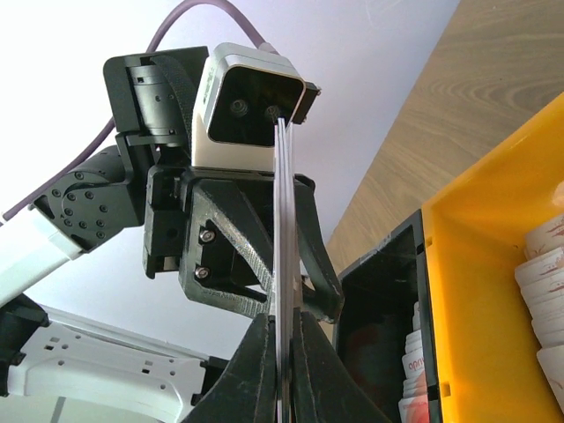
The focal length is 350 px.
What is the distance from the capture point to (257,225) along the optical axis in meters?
0.15

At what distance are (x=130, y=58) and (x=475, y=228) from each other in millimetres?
253

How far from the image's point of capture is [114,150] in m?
0.28

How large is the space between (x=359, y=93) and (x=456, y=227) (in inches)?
15.93

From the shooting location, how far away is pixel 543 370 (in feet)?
0.62

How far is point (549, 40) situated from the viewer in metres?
0.30

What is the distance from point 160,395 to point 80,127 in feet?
1.39

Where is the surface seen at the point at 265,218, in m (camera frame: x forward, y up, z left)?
(0.193, -0.003, 0.010)

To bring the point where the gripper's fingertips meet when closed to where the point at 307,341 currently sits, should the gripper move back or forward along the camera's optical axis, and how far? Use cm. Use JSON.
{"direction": "back", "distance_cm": 2.3}

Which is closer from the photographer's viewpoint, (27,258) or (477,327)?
(477,327)

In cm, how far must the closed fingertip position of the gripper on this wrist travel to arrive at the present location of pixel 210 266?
9.0

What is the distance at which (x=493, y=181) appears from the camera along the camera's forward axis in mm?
209

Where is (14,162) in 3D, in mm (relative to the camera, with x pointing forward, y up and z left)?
(562, 83, 443)

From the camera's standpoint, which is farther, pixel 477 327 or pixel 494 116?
pixel 494 116

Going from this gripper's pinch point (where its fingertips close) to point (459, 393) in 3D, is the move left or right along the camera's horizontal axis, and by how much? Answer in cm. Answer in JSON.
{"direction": "right", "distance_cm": 8.3}

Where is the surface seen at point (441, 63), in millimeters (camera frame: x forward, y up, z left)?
(475, 207, -220)

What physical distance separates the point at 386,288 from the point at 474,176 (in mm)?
145

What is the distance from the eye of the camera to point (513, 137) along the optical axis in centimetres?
19.1

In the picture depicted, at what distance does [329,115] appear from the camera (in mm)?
587

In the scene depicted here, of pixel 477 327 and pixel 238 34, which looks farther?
pixel 238 34

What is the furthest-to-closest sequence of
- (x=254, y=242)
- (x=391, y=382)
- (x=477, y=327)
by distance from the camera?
(x=391, y=382) → (x=477, y=327) → (x=254, y=242)

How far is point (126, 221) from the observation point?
0.26 metres

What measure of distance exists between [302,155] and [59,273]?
525 mm

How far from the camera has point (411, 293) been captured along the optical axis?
1.034 ft

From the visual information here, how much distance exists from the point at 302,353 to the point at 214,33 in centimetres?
56.6

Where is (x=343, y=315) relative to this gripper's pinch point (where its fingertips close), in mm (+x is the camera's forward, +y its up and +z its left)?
(218, -60, -54)

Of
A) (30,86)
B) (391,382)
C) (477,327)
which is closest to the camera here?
(477,327)
